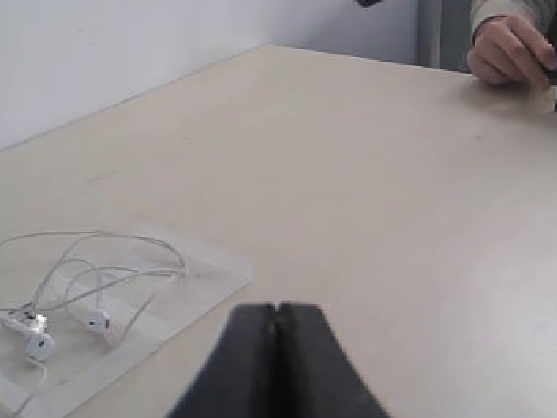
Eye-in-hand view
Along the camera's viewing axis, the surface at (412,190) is sixty-eight centimetres out.
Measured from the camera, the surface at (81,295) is fifty-five centimetres away.
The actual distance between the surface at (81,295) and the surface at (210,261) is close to ten centimetres.
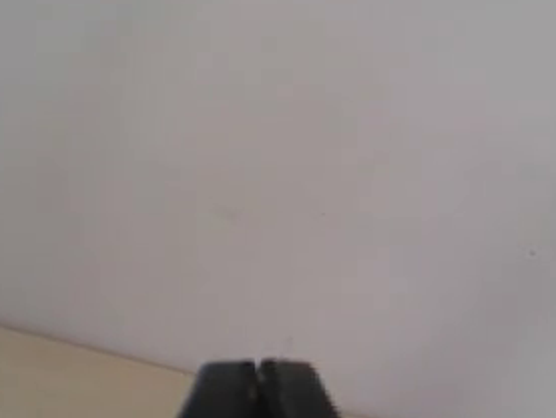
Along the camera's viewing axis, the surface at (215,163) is sixty-seven centimetres out.
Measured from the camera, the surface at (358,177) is sixty-nine centimetres away.
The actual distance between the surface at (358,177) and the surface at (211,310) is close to fourteen centimetres.
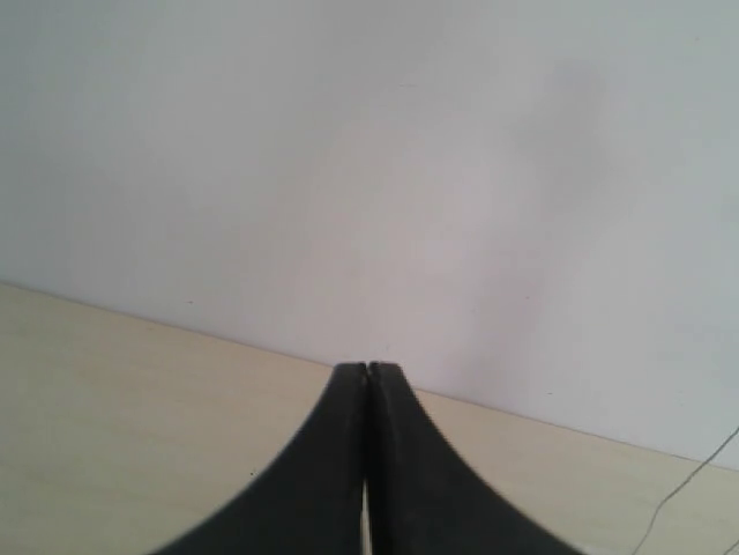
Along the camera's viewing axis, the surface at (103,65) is fifty-eight centimetres out.
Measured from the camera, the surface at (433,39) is sixty centimetres away.
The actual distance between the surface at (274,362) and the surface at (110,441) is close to twenty-five centimetres.
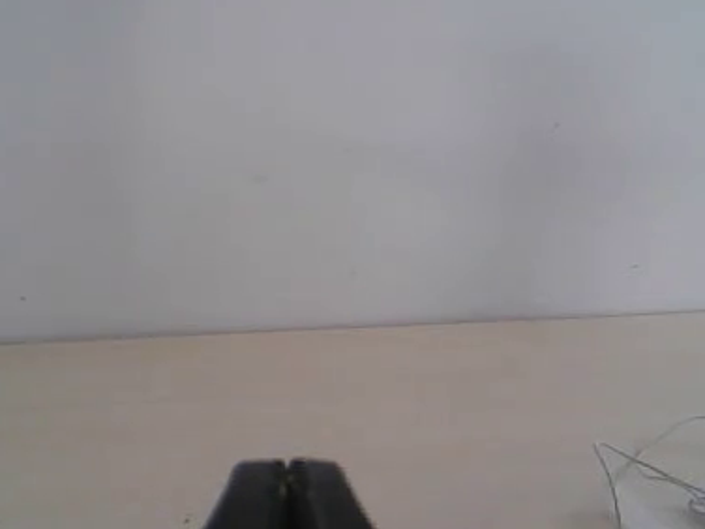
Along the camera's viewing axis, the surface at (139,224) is sixty-seven centimetres out.
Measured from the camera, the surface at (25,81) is sixty-one centimetres away.
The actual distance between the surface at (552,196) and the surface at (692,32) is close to sixteen centimetres.
